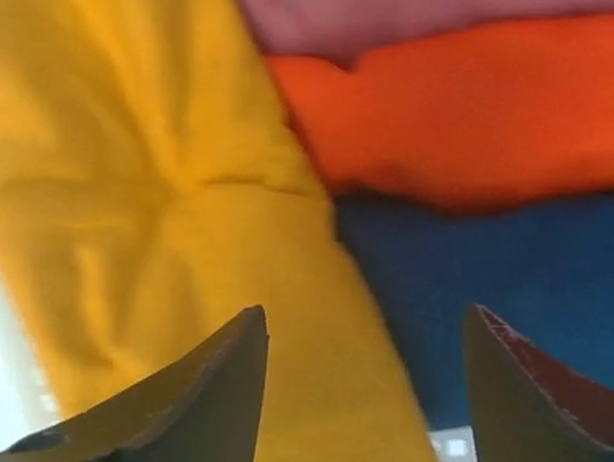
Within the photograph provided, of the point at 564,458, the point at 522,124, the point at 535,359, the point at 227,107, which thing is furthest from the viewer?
the point at 227,107

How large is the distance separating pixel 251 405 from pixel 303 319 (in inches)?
3.39

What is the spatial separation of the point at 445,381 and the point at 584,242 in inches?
2.61

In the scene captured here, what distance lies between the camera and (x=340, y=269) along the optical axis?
8.16 inches

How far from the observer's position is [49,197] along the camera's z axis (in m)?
0.20

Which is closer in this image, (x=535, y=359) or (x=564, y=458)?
(x=564, y=458)

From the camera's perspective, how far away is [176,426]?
0.260 feet

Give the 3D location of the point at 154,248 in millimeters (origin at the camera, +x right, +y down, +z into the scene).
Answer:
(-52, 6, 221)

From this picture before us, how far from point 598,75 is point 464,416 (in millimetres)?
120

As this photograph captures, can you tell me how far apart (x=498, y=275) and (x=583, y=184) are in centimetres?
4.0

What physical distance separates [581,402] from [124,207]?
0.17 m

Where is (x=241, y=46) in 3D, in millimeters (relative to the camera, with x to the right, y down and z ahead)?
(-21, -62, 212)

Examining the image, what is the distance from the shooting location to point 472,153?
195mm

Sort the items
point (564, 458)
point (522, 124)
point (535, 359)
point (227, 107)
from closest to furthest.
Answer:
point (564, 458) < point (535, 359) < point (522, 124) < point (227, 107)

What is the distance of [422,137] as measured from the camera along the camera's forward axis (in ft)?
0.65

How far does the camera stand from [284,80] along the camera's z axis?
0.694ft

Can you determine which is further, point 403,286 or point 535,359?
point 403,286

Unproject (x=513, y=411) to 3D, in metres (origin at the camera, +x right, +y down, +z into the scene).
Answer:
(0.031, 0.027, 0.089)

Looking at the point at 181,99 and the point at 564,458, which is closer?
the point at 564,458

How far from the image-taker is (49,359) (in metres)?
0.20

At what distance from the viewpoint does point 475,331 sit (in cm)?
12.2

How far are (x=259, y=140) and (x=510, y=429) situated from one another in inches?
5.62

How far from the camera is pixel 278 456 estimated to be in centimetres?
19.4
